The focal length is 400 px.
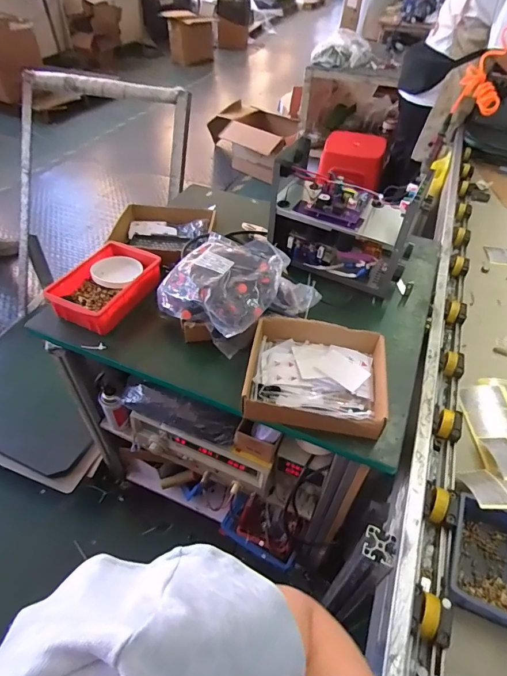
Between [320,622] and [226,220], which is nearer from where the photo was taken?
[320,622]

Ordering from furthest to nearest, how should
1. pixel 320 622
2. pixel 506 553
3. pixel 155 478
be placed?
pixel 155 478
pixel 506 553
pixel 320 622

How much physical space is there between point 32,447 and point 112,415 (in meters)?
0.53

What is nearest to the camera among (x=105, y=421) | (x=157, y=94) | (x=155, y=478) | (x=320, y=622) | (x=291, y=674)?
(x=291, y=674)

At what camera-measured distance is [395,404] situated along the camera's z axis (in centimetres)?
65.3

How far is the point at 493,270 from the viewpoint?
1076mm

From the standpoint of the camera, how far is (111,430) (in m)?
1.03

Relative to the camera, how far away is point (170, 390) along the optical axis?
0.86 meters

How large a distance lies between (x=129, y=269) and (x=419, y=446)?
0.63 m

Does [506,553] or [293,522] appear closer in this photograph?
[506,553]

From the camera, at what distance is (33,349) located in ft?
4.61

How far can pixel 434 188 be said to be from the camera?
1487 mm

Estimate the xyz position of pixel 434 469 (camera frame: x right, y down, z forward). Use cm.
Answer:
(29.3, 21.2, 64.6)

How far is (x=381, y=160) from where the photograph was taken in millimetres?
2103

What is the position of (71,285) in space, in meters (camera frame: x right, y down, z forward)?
(-0.351, -0.101, 0.772)

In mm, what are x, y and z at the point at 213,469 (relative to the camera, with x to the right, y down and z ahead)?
(-91, 298, 901)

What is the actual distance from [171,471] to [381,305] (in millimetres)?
780

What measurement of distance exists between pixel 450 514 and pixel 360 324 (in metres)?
0.37

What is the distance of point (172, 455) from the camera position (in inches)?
36.59

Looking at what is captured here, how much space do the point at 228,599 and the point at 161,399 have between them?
27.49 inches

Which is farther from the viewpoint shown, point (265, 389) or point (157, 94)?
point (157, 94)

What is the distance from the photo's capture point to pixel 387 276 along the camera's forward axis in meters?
0.78

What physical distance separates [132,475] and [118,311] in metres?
0.69
